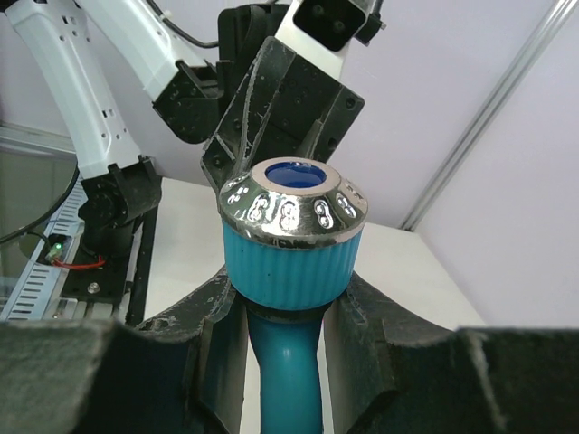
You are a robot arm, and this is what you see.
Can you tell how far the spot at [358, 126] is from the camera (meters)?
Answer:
about 0.836m
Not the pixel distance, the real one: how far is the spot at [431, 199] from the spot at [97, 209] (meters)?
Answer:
about 0.845m
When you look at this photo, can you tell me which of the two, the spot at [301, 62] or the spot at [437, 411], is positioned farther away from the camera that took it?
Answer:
the spot at [301, 62]
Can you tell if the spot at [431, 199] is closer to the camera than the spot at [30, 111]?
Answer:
nope
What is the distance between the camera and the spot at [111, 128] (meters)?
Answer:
about 0.426m
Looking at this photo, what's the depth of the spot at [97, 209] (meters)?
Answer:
about 0.438m
